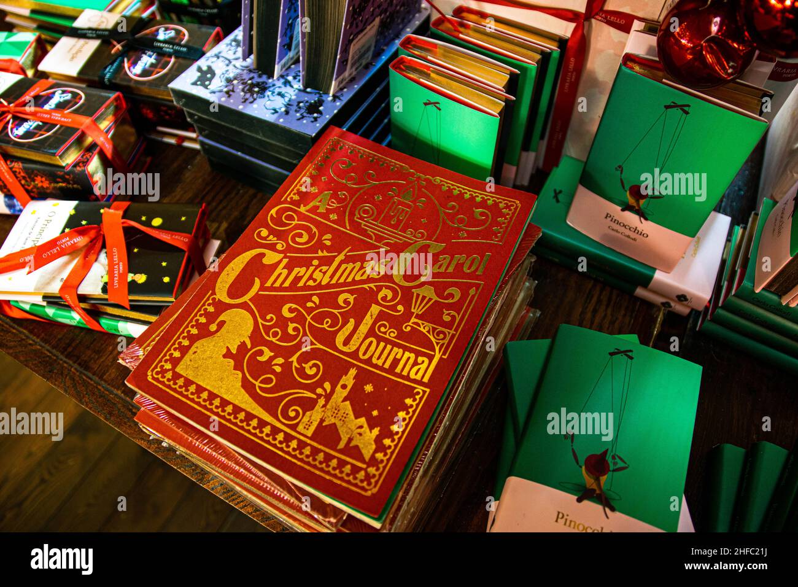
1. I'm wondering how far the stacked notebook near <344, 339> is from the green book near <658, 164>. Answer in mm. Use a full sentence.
The distance of the green book near <658, 164> from the stacked notebook near <344, 339> is about 263 mm.
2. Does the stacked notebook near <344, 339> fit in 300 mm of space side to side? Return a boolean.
True
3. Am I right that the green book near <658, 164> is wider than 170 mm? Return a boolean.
False
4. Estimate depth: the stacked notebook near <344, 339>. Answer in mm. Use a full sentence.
Relative to the camera, the stacked notebook near <344, 339> sits at a depth of 457 mm.
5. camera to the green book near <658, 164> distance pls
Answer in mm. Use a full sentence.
The camera sees the green book near <658, 164> at a depth of 506 mm.
